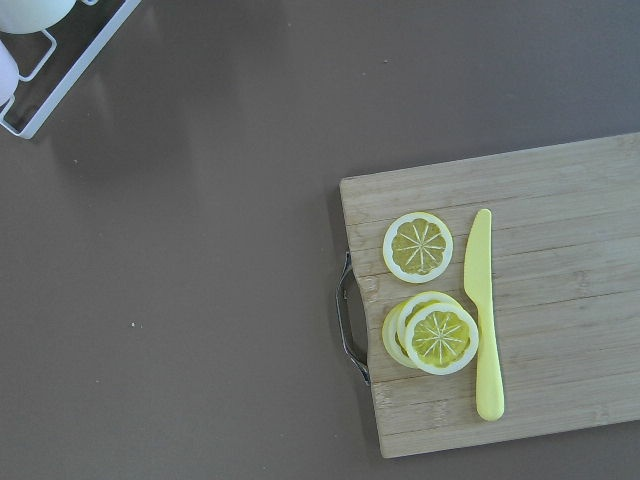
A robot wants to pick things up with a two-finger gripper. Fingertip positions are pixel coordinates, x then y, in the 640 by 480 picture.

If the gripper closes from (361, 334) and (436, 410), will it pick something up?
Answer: No

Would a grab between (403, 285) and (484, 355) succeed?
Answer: Yes

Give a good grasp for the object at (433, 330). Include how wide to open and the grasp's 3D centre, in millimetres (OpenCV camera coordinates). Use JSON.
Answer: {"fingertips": [[394, 375], [465, 293]], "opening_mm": 90, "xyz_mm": [91, 76, 386]}

